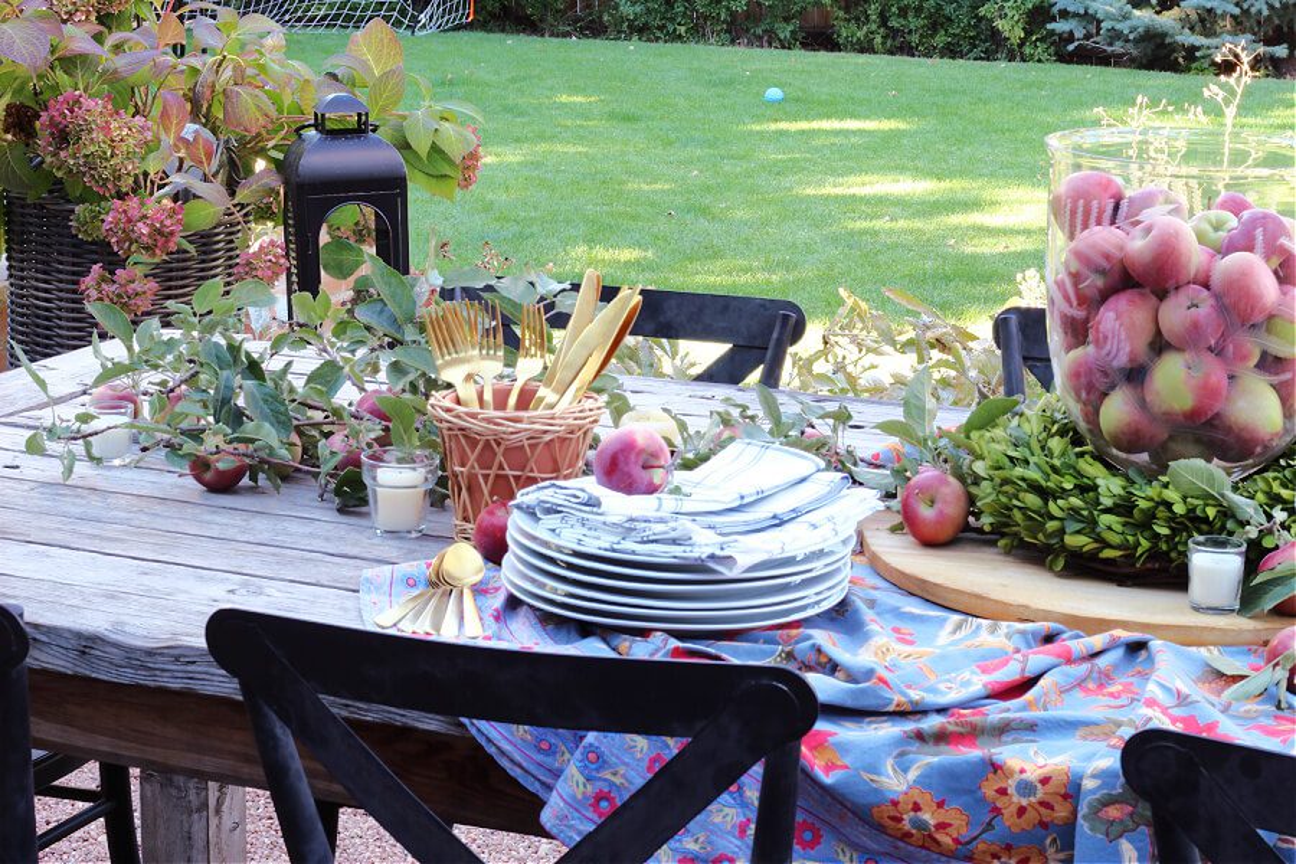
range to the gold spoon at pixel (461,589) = 1.89 meters
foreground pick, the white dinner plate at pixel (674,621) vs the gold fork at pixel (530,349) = the white dinner plate
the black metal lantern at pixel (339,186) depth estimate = 2.59 meters
